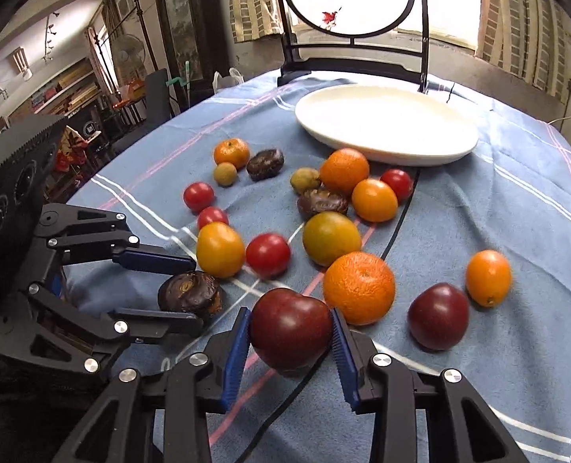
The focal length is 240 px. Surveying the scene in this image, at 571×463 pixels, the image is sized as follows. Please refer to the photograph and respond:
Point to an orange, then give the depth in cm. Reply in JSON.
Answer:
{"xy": [359, 288], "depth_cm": 12.3}

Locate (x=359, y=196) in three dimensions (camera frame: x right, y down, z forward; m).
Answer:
(0.058, -0.028, 0.184)

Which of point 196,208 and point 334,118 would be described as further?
point 334,118

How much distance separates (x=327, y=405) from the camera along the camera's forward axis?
0.335 feet

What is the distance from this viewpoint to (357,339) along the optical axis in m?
0.09

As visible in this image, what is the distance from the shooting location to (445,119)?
0.947 ft

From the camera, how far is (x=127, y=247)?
0.14 m

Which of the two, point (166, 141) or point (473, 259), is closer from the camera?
point (473, 259)

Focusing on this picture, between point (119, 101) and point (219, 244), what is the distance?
3711 millimetres

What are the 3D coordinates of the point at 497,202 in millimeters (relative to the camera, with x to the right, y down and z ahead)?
(226, -38, 186)

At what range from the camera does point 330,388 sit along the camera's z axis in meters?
0.11

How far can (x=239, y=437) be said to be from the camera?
9.0cm

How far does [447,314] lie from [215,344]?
0.378 ft

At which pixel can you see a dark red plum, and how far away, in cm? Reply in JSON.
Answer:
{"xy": [290, 327], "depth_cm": 9.9}

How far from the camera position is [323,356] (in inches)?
4.94

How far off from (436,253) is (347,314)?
97 mm

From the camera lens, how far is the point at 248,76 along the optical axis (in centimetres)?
142.8

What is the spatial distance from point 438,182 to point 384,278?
15.4cm

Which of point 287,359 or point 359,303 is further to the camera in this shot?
point 359,303
